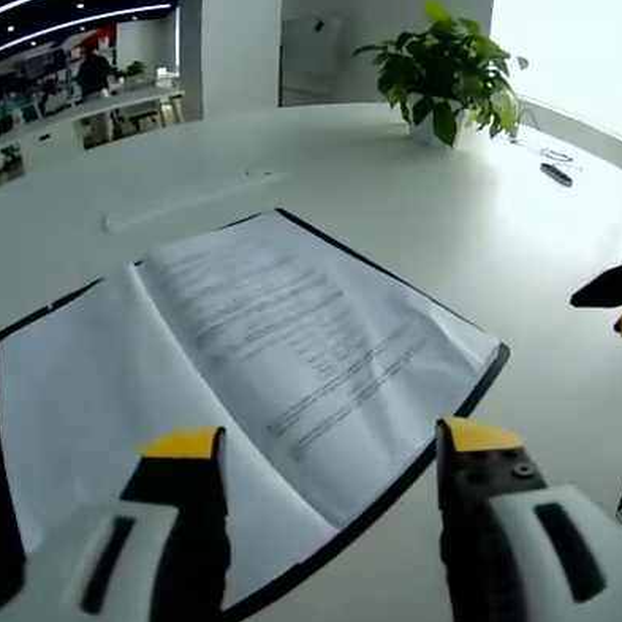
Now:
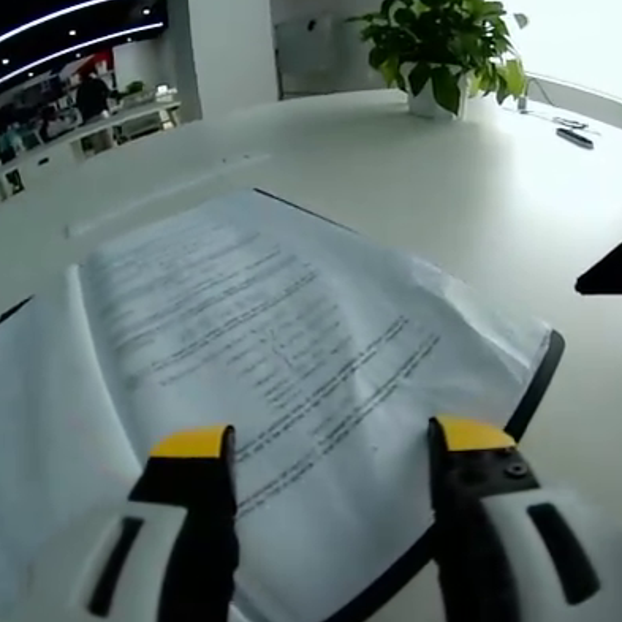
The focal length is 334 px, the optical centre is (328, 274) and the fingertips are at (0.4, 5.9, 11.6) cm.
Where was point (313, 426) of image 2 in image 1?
[348, 390]
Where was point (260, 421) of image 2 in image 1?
[310, 385]
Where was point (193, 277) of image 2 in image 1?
[249, 285]
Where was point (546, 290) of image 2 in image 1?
[511, 309]
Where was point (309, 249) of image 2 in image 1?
[336, 272]
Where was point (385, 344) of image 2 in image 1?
[391, 342]
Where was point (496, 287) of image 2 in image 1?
[468, 307]
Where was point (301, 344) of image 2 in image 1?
[336, 338]
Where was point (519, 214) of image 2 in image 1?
[501, 242]
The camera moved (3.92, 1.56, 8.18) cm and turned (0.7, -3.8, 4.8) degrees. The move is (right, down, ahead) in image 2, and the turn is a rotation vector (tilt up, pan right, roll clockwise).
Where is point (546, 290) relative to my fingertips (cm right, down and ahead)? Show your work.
In image 1: (511, 309)
Lens distortion: too large to triangulate
Depth ≈ 18.7 cm
Right of the camera ≈ 14.4 cm
Down from the camera ≈ 1.1 cm
Offset = (right, down, depth) − fingertips = (14.4, 1.1, 18.7) − (0.4, 5.9, 11.6) = (14.0, -4.8, 7.1) cm
If I closed now, would that point be between the fingertips? no
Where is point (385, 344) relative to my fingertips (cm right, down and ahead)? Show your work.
In image 1: (391, 342)
Lens distortion: small
Without the rotation = (391, 342) rotated by (-0.7, 3.8, -4.8) degrees = (420, 341)
Disparity in x = 420 − 385 = 35 px
Pixels from centre = 420 − 328 = 92 px
Depth = (focal length × move right − pixels from centre × move ahead) / disparity = (334 × 3.92 − 92 × 8.18) / 35 = (1309.28 − 752.56) / 35 = 556.72 / 35 = 15.9 cm
Right of the camera = (x − centre x) × depth / focal length = (385 − 328) × 15.9 / 334 = 2.7 cm
Down from the camera = (y − centre y) × depth / focal length = (344 − 274) × 15.9 / 334 = 3.3 cm
Offset = (right, down, depth) − fingertips = (2.7, 3.3, 15.9) − (0.4, 5.9, 11.6) = (2.3, -2.6, 4.3) cm
If I closed now, would that point be between the fingertips? no
